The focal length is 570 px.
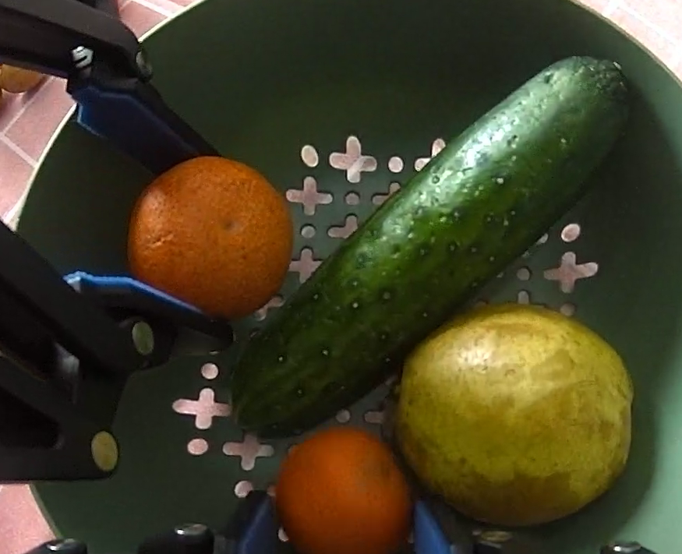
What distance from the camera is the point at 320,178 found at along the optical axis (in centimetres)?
21.8

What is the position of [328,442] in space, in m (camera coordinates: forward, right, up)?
(0.145, -0.003, -0.042)

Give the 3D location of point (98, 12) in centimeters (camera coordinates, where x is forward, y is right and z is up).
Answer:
(11.7, -5.5, 6.3)

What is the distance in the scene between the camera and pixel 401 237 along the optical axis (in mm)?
155

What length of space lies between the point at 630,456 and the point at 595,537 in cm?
2.6

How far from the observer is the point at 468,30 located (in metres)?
0.166

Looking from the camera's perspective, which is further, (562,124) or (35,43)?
(562,124)

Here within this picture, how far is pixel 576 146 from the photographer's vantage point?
5.59 inches

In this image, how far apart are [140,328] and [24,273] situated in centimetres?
3.3

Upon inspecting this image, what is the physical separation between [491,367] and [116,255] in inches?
4.43

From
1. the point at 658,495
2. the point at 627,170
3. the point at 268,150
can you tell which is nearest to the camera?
the point at 658,495

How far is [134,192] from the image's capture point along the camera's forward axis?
17.0 cm

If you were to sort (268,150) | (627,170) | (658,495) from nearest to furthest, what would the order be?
(658,495) → (627,170) → (268,150)

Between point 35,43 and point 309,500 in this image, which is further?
point 309,500

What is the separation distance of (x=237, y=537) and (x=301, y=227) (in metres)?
0.133

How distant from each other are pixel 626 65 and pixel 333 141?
4.23 inches

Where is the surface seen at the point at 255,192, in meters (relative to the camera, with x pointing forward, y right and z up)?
(0.152, -0.022, 0.022)

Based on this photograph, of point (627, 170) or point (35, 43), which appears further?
point (627, 170)

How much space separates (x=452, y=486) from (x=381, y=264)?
0.062m

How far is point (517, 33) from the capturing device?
159 mm

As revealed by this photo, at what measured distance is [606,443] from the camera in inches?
5.26

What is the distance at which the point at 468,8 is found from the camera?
16.0 centimetres

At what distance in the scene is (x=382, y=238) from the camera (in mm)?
158
